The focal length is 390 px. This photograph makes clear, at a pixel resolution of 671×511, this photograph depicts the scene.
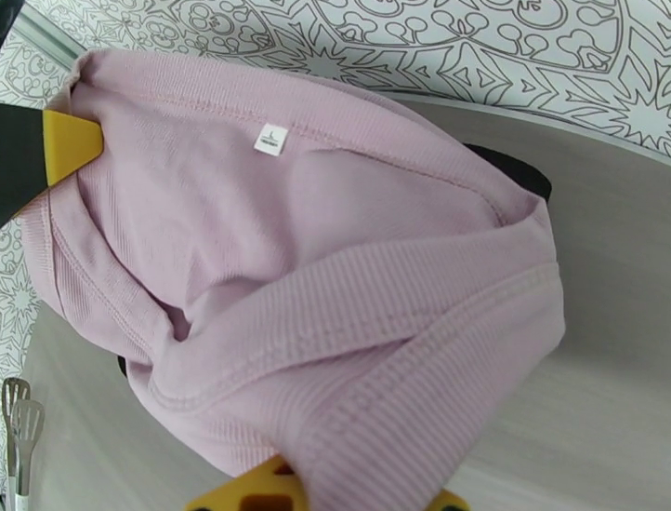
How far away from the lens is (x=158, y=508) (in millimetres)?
214

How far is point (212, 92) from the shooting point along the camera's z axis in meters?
0.15

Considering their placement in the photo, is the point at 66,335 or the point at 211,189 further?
the point at 66,335

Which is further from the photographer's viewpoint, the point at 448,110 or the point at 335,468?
the point at 448,110

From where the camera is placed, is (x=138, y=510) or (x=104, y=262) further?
(x=138, y=510)

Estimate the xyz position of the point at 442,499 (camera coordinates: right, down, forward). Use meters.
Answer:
(0.021, 0.046, 0.061)

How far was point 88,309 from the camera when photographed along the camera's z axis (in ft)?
0.48

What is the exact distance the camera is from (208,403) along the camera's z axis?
8.5 cm

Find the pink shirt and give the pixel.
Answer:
(287, 262)

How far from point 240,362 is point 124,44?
415 mm

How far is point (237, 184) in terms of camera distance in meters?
0.14

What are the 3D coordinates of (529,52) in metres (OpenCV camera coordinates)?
(0.107, -0.113, 0.173)

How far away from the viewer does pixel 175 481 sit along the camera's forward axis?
215mm

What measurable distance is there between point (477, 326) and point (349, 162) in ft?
0.27

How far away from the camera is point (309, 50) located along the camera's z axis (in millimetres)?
259

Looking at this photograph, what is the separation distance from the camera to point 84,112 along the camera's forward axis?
153mm

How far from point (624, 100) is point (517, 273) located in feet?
0.54

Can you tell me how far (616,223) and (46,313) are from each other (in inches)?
21.48
